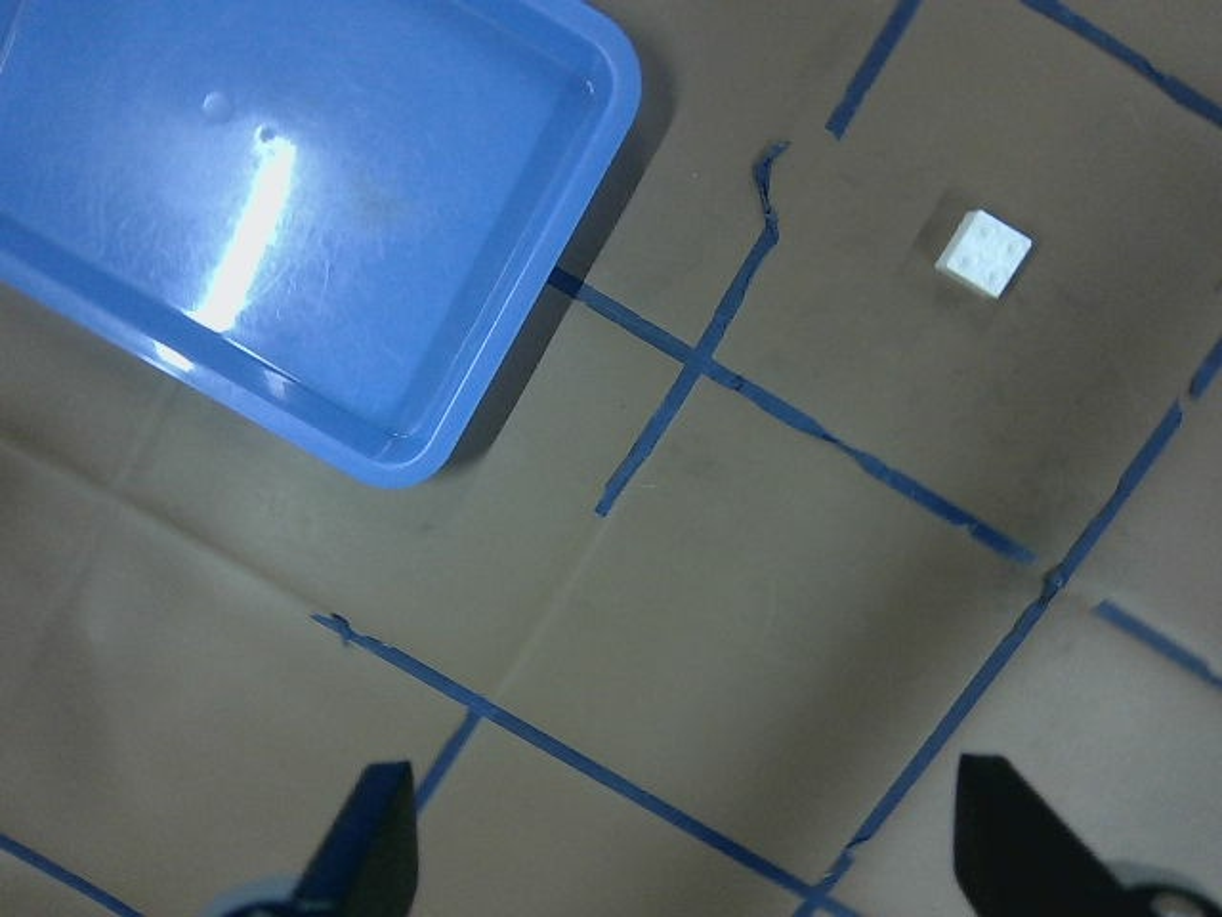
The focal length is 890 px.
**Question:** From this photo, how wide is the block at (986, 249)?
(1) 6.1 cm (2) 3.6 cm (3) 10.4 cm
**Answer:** (2) 3.6 cm

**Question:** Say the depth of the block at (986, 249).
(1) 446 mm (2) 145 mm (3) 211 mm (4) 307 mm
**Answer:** (1) 446 mm

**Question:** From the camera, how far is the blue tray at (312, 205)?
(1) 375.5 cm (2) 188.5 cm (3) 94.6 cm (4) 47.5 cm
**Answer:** (4) 47.5 cm

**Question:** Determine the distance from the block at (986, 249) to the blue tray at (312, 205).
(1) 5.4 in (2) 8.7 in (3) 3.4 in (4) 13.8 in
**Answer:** (4) 13.8 in

